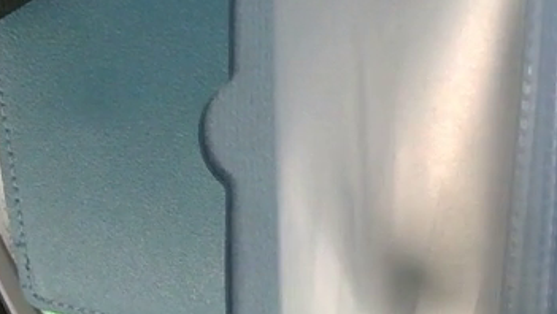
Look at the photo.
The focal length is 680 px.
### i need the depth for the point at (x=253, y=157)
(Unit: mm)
approximately 139 mm

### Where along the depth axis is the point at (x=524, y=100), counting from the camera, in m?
approximately 0.075 m

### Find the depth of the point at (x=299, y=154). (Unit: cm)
approximately 11.7 cm

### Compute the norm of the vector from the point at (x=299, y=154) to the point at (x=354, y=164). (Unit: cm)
approximately 1.6 cm

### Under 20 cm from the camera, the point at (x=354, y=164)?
yes

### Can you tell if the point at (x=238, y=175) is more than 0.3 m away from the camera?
no

